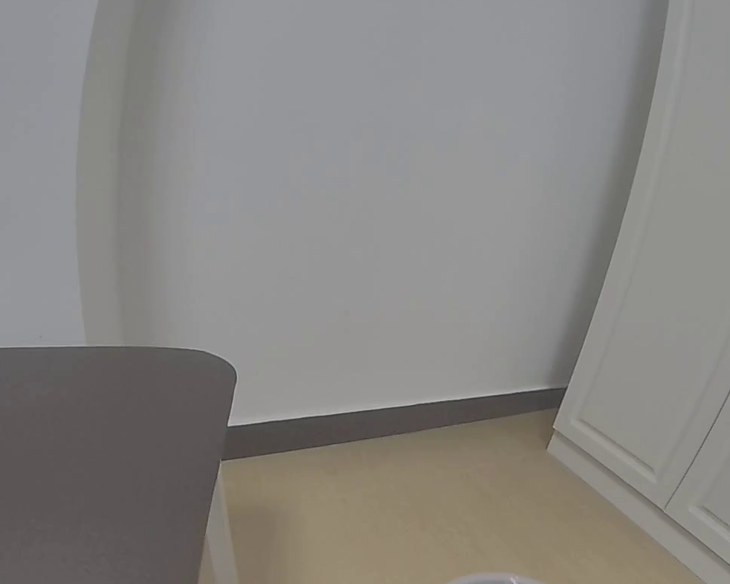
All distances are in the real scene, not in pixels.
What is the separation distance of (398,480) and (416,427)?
23.1cm

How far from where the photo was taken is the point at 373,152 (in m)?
0.811

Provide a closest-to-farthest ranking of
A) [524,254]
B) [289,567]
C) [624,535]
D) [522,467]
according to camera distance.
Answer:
[289,567] → [624,535] → [522,467] → [524,254]

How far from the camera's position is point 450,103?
845mm

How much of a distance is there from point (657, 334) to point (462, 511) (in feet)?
2.039

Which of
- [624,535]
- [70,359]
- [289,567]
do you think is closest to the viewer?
[70,359]

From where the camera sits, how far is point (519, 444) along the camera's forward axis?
41.66 inches

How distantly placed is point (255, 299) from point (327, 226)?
0.204m

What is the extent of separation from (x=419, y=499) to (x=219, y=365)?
64.2cm

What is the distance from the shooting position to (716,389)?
615 mm

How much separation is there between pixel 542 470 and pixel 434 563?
504 mm

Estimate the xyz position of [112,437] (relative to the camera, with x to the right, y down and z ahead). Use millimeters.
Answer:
(-160, 79, 211)

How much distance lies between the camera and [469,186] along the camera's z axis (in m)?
0.921

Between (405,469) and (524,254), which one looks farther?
(524,254)

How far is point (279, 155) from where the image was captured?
742mm

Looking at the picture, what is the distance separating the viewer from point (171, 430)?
22.9 centimetres

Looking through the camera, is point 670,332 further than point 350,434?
No

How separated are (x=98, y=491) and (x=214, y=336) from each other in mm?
628

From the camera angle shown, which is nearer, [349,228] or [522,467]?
[349,228]

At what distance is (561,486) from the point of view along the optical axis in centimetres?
86.5

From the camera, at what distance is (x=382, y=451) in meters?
0.950

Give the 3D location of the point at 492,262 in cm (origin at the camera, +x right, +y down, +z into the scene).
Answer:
(32.8, -8.6, 100.9)

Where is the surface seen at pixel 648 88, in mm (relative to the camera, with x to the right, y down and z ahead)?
(869, -725, 1065)
